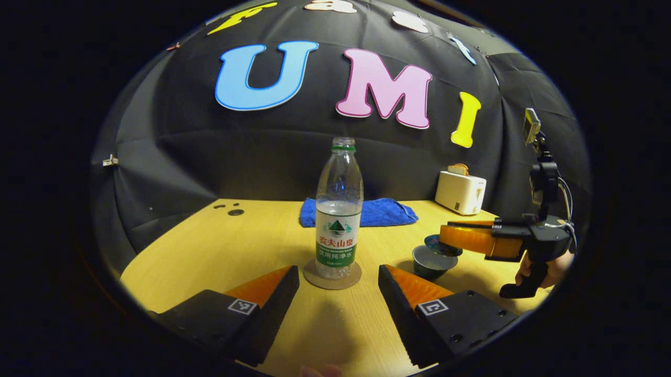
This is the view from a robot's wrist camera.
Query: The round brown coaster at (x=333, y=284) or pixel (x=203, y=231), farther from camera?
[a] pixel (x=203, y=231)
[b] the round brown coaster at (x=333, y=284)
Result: a
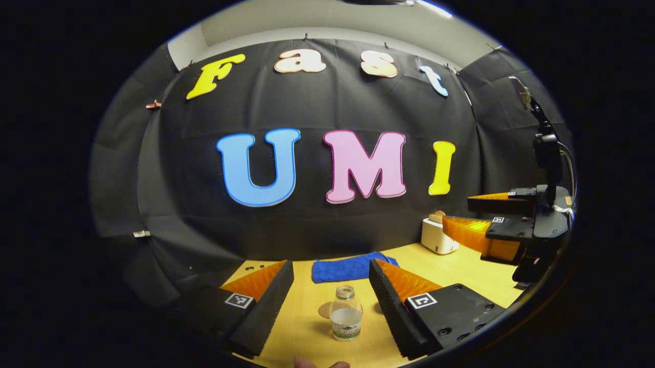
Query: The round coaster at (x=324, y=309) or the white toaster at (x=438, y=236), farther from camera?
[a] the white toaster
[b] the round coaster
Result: a
